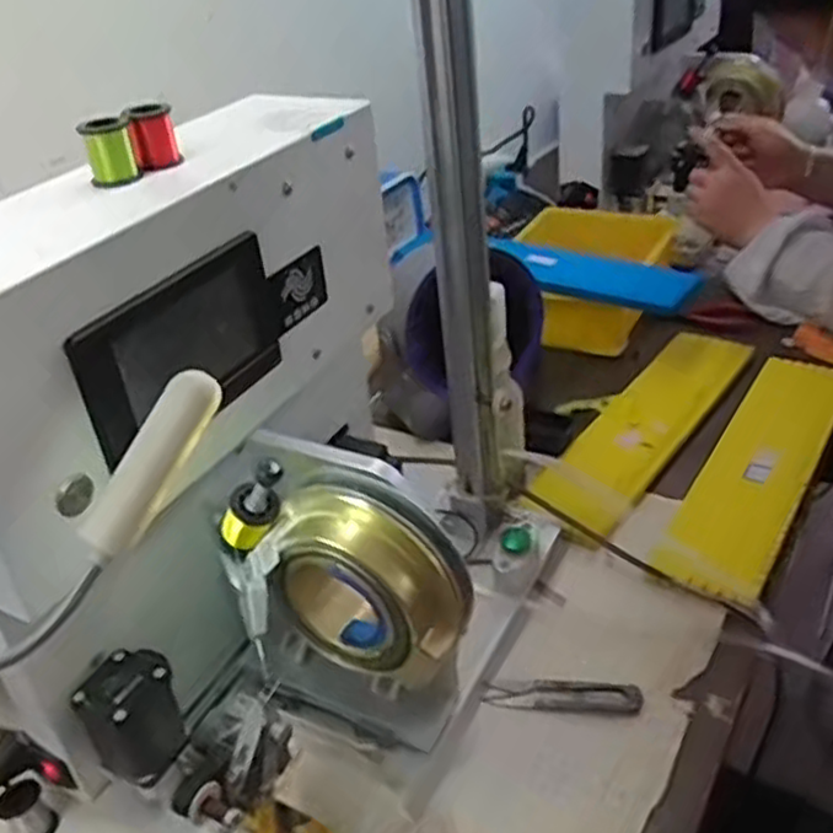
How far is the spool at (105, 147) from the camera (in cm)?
45.6
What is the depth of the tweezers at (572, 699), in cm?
56.6
